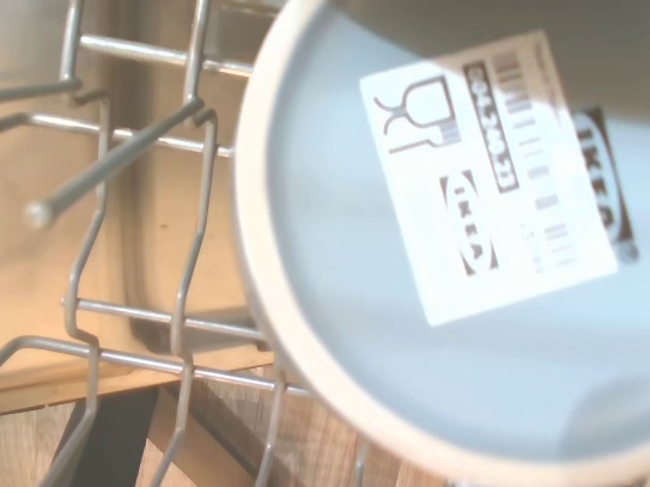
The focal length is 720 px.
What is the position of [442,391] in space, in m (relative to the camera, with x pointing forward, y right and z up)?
(0.091, 0.015, -0.019)

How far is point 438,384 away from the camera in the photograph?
9.2 centimetres

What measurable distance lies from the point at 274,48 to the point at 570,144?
0.040 metres

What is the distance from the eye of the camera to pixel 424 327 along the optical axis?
93 millimetres

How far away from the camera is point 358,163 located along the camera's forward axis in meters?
0.093

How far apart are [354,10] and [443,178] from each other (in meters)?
0.025

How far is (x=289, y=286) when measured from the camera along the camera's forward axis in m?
0.089

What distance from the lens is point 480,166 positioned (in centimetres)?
9.4

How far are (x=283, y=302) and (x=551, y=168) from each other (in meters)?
0.039

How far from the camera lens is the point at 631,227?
0.311 feet

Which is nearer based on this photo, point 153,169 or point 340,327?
point 340,327

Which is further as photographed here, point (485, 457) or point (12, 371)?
point (12, 371)

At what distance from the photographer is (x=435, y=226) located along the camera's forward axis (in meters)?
0.094

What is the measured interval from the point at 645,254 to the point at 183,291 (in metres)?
0.153

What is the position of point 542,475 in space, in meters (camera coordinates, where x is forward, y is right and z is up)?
(0.088, 0.027, -0.028)

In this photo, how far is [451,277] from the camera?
3.69 inches

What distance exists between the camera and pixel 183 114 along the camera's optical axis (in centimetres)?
17.6

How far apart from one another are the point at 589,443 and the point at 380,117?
0.160ft

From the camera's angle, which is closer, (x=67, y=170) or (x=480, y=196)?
(x=480, y=196)

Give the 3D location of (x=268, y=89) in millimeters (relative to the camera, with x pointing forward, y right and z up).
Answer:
(90, -7, 19)
